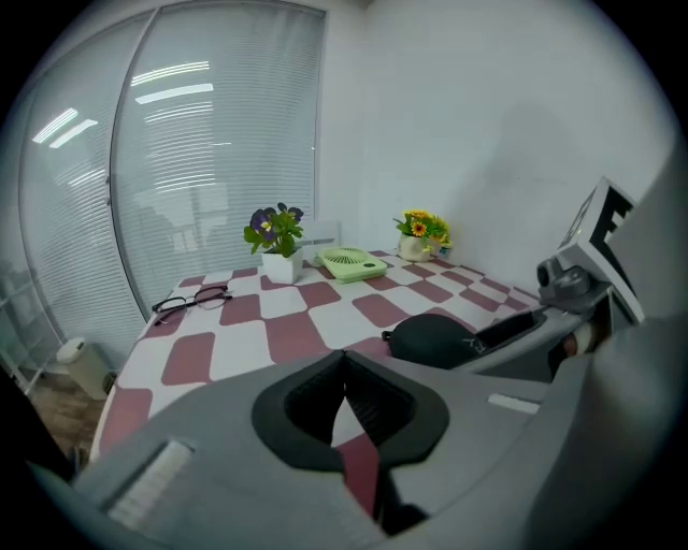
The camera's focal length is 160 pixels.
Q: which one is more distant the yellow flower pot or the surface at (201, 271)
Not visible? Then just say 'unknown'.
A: the surface at (201, 271)
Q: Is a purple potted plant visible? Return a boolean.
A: true
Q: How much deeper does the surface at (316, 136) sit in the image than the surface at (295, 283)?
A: ~14 in
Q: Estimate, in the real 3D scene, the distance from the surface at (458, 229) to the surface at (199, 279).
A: ~30 in
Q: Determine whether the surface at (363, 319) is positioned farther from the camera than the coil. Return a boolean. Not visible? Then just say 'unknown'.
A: unknown
